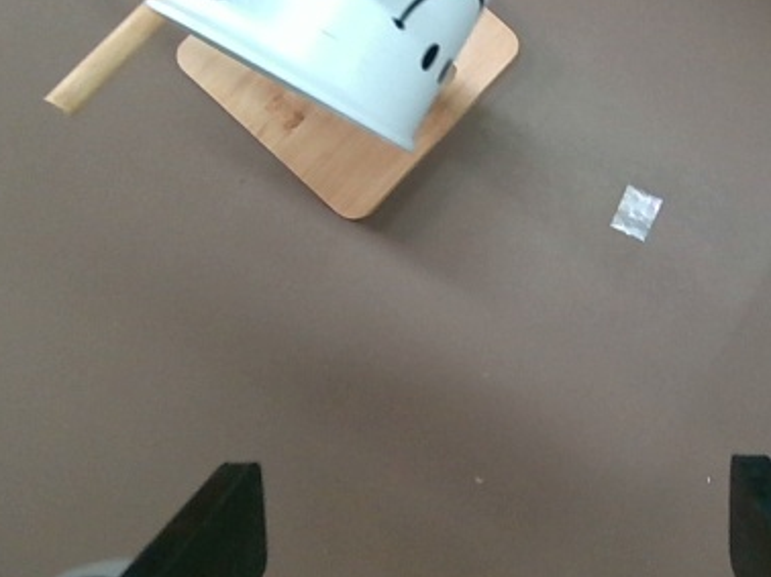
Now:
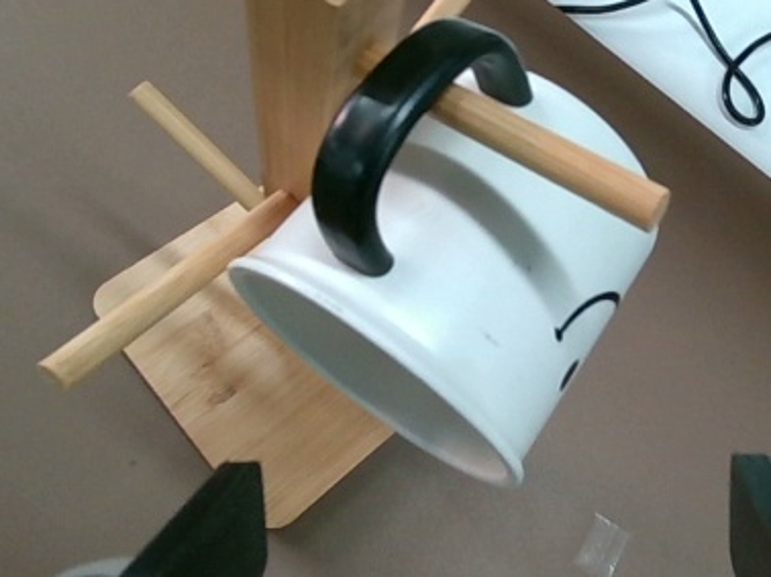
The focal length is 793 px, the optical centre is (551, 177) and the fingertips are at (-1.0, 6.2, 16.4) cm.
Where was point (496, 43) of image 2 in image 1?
out of view
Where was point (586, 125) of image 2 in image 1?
out of view
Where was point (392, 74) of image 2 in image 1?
out of view
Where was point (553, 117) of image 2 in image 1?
out of view
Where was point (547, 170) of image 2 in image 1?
out of view
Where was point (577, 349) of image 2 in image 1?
[431, 34]
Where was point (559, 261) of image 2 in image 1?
out of view
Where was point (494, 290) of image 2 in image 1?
out of view
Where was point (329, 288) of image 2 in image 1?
[191, 12]
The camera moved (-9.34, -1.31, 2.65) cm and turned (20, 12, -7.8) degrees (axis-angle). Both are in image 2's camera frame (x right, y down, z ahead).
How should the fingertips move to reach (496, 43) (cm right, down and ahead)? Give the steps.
Same point in image 1: out of view, so can't triangulate
Estimated depth: about 17.8 cm
Right of the camera = (x - centre x) * depth / focal length = (496 - 551) * 17.8 / 793 = -1.2 cm
Down from the camera = (y - centre y) * depth / focal length = (43 - 177) * 17.8 / 793 = -3.0 cm
Offset = (right, down, depth) - fingertips = (-1.2, -3.0, 17.8) - (-1.0, 6.2, 16.4) = (-0.2, -9.2, 1.4) cm
Would closing now pinch that exact spot? no
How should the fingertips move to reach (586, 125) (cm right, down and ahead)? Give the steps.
Same point in image 1: out of view, so can't triangulate
Estimated depth: about 21.0 cm
Right of the camera = (x - centre x) * depth / focal length = (586 - 551) * 21.0 / 793 = 0.9 cm
Down from the camera = (y - centre y) * depth / focal length = (125 - 177) * 21.0 / 793 = -1.4 cm
Offset = (right, down, depth) - fingertips = (0.9, -1.4, 21.0) - (-1.0, 6.2, 16.4) = (1.9, -7.6, 4.6) cm
Would closing now pinch that exact spot? no
